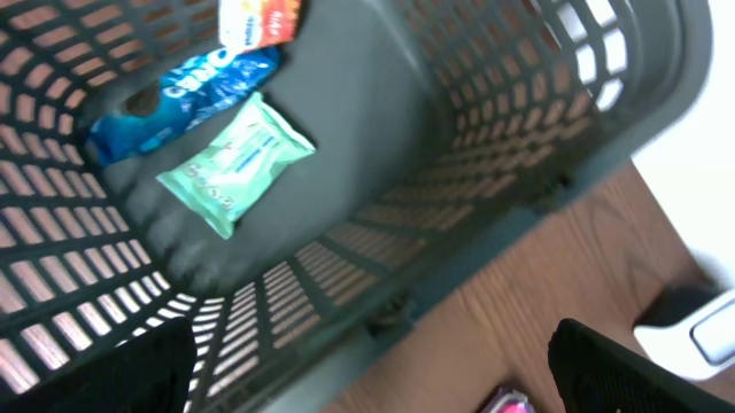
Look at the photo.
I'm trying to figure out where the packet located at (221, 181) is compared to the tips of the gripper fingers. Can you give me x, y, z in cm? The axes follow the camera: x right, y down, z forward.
(-13.9, -5.7, 25.4)
